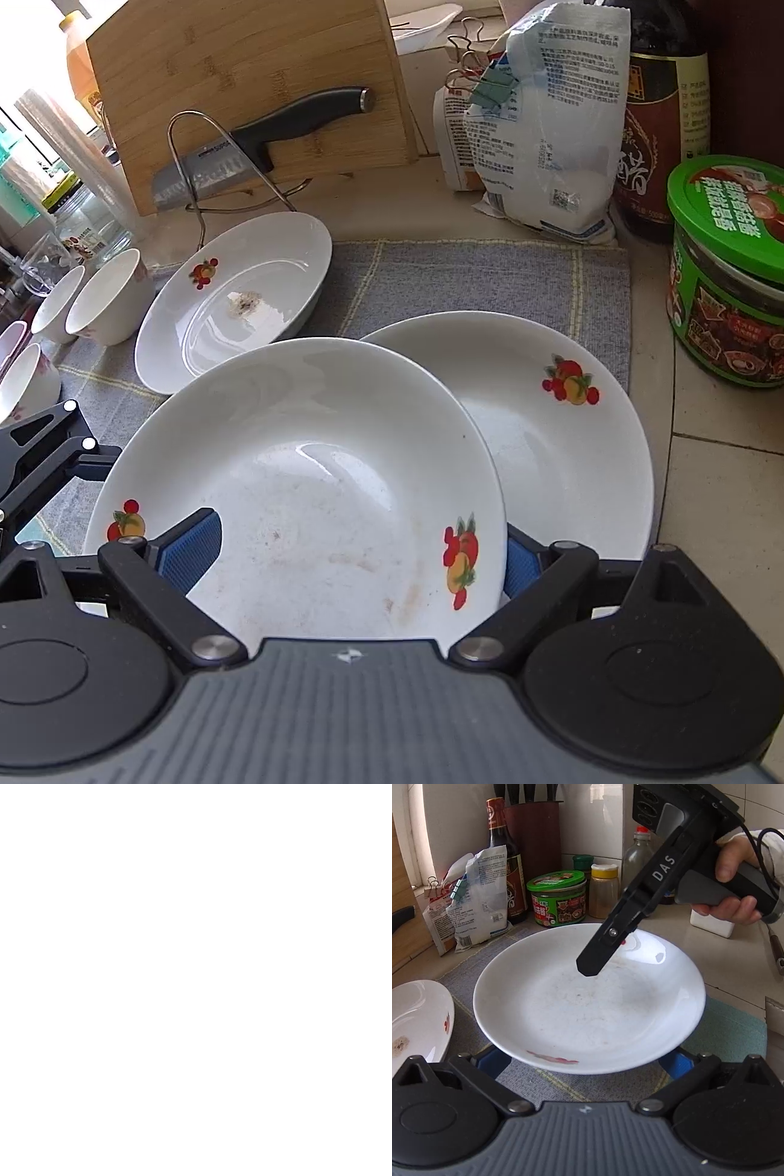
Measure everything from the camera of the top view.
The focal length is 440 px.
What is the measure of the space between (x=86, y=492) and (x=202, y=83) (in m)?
0.371

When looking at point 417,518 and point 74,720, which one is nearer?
point 74,720

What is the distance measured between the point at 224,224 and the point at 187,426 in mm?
358

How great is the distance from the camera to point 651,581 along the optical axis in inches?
2.82

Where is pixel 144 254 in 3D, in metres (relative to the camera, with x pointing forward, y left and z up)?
(0.510, 0.324, 0.187)

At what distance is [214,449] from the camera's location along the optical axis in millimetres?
181

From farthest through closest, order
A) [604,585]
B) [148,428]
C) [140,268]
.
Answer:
[140,268], [148,428], [604,585]

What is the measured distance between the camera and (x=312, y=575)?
0.481ft

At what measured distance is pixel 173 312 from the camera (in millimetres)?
357

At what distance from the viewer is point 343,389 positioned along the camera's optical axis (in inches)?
6.60

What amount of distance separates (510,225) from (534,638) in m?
0.290

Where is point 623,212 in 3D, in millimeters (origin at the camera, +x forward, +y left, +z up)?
(252, -156, 119)

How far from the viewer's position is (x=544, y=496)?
0.187 metres

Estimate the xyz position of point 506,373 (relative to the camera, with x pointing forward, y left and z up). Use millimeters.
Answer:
(217, -57, 10)

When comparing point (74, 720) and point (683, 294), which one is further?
point (683, 294)

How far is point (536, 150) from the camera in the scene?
23.0 cm

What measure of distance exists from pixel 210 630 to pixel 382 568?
9.2 cm

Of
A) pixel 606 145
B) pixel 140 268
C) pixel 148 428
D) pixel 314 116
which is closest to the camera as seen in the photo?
pixel 148 428

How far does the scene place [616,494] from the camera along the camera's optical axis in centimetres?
15.9

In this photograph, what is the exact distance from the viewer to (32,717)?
1.13 inches

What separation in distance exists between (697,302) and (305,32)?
12.08 inches

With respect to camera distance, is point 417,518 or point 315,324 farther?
point 315,324

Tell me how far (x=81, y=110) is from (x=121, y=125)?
182mm
